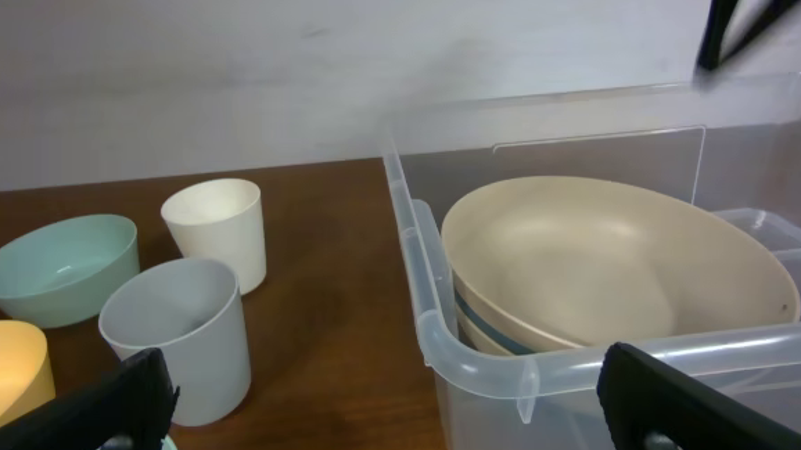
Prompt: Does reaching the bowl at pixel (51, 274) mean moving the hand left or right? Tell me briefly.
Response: Looks like left.

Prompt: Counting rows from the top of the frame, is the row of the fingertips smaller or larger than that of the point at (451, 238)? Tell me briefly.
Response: The row number is larger for the fingertips.

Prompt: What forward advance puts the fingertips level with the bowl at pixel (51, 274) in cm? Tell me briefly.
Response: 27.3 centimetres.

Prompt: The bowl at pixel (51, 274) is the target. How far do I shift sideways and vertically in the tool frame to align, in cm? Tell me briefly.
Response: Move 31.5 centimetres left and 16.2 centimetres down.

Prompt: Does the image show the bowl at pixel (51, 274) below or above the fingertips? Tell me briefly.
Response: The bowl at pixel (51, 274) appears above the fingertips in the image.

